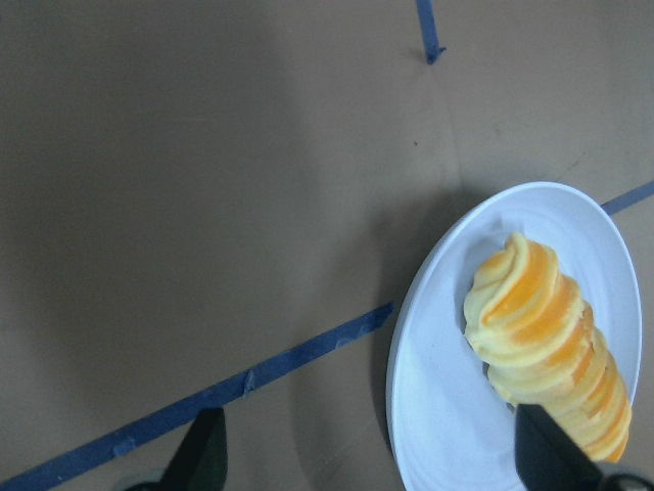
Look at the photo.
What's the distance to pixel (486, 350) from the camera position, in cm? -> I'd say 23.9 cm.
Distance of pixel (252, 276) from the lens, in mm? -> Pixel (252, 276) sits about 200 mm away.
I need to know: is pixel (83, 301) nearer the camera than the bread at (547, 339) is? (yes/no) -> yes
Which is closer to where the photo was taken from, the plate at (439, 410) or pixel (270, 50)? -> It's pixel (270, 50).
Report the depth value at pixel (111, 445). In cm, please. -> Close to 17.6 cm.
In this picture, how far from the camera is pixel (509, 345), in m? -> 0.229 m from the camera.
